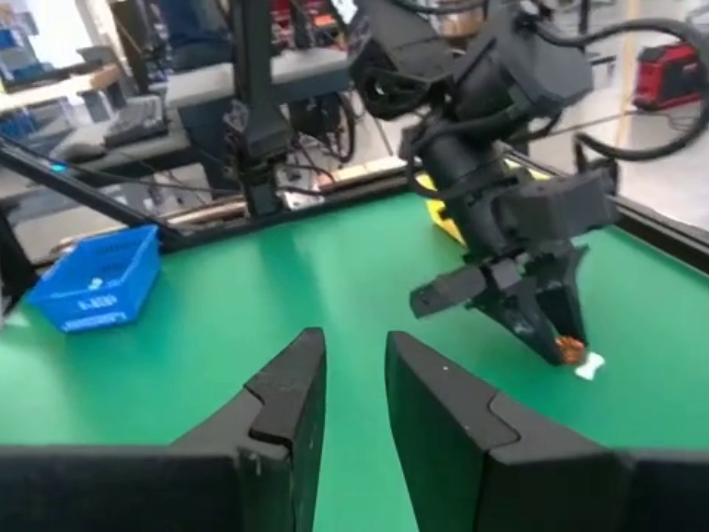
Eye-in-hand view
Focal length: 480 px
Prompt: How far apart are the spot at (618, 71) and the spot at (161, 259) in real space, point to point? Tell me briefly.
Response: Around 176.7 in.

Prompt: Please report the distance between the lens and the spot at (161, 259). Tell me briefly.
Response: Depth: 25.8 in.

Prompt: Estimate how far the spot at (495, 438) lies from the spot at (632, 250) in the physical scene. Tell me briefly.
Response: Just about 19.9 in.

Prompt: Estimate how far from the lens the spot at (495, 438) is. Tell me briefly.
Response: Roughly 2.5 in.

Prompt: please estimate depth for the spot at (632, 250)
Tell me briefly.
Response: Approximately 19.5 in.

